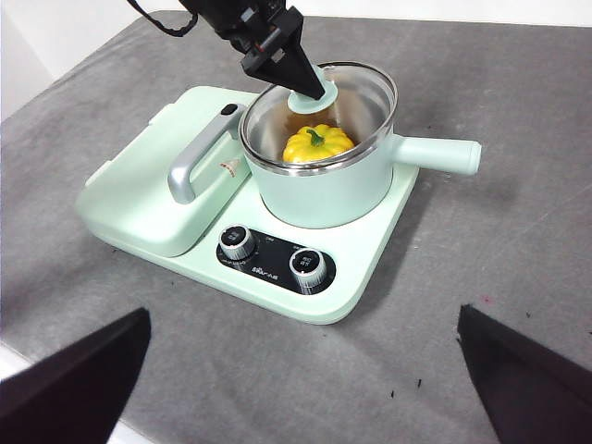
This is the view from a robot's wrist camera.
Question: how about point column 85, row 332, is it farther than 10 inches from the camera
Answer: Yes

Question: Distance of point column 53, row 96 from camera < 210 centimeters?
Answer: Yes

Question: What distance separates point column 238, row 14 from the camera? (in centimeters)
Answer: 34.3 centimeters

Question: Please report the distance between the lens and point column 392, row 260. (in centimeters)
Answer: 46.4 centimeters

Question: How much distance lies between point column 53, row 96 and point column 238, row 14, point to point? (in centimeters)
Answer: 69.7 centimeters

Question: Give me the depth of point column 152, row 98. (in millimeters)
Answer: 783 millimeters

